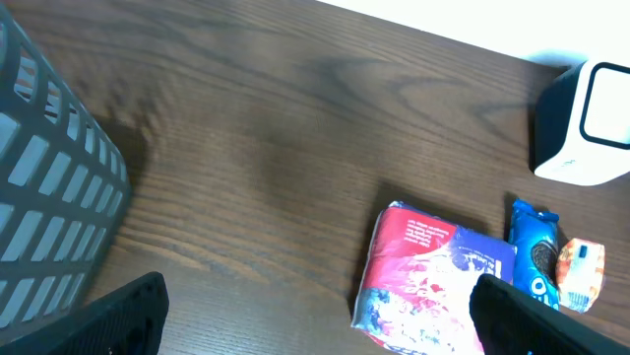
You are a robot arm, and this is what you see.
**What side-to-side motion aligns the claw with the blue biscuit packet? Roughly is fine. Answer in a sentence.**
Relative to the jaws, the side-to-side position of the blue biscuit packet is 231 mm to the right.

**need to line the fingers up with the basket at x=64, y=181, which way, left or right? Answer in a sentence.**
The lateral correction needed for the basket is to the left.

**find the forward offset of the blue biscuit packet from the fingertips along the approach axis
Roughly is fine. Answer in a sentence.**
The fingertips would draw even with the blue biscuit packet after a forward move of 210 mm.

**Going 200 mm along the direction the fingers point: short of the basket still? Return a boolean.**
false

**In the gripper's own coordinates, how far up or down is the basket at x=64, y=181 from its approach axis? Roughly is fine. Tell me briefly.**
Move the gripper 29 mm down.

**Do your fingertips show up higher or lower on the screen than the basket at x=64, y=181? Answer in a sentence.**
The fingertips are lower in the photo.

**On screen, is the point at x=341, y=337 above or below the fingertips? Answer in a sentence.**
In the photo, the point at x=341, y=337 is below the fingertips.

